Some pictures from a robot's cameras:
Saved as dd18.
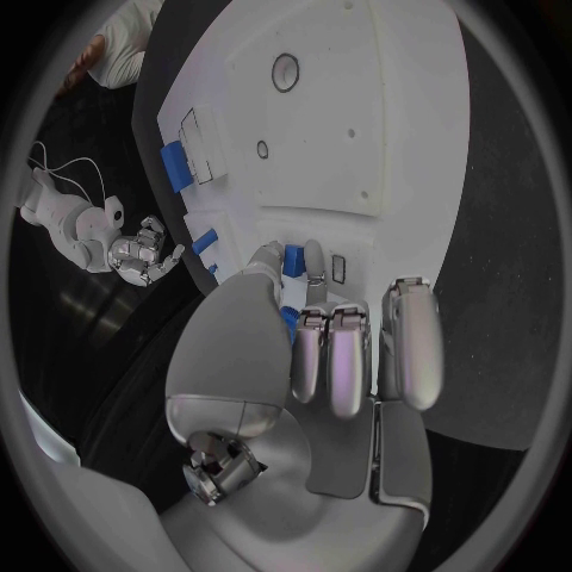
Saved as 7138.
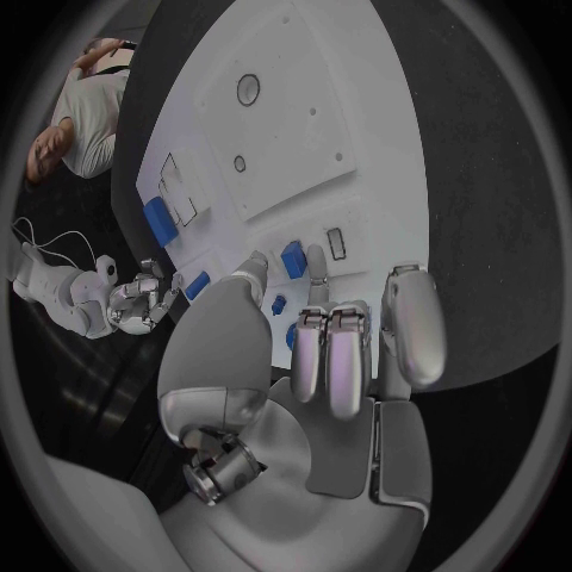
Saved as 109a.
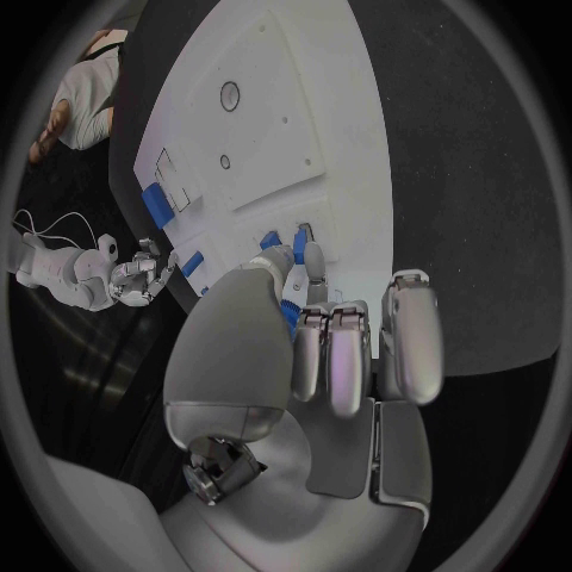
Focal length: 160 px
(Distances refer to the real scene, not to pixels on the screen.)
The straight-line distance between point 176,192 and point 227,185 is 8.9 centimeters.
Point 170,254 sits 33.5 centimeters from the camera.
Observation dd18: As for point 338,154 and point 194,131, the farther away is point 194,131.
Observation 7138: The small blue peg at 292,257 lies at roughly 12.9 centimeters from the camera.
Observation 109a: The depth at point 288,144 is 10.4 centimeters.
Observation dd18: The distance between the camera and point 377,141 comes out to 6.6 centimeters.
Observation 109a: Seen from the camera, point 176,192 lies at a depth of 16.9 centimeters.
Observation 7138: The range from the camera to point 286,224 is 13.5 centimeters.
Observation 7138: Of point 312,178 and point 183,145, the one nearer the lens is point 312,178.
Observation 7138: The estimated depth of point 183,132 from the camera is 12.8 centimeters.
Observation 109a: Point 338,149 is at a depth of 9.9 centimeters.
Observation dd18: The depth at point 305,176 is 10.3 centimeters.
